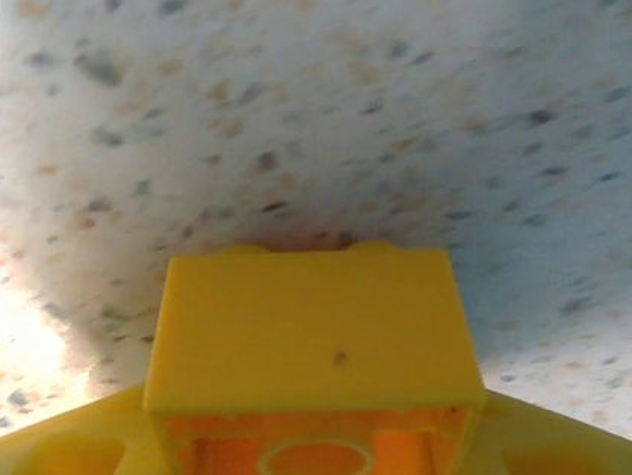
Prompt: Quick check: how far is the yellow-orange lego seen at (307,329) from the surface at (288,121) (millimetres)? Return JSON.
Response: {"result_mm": 22}

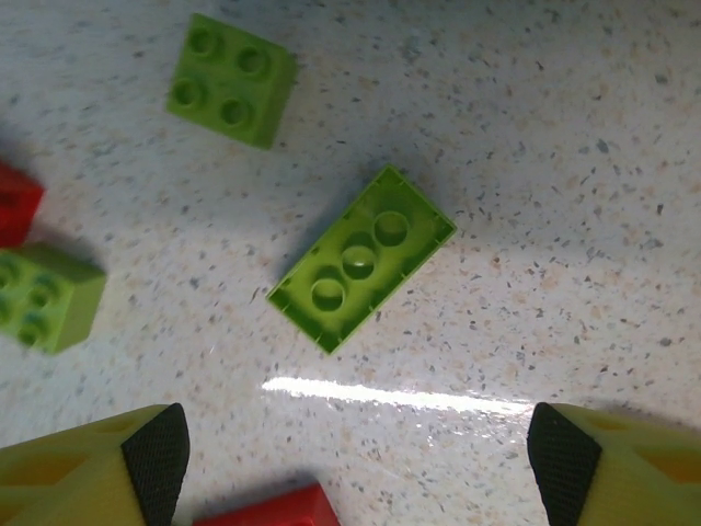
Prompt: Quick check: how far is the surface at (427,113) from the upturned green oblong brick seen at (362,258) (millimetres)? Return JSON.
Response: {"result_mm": 55}

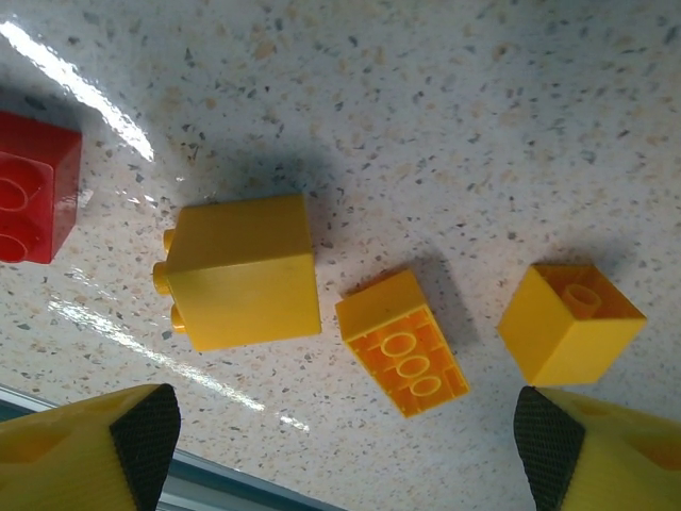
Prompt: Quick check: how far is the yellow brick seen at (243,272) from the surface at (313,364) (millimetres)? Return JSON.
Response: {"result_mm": 90}

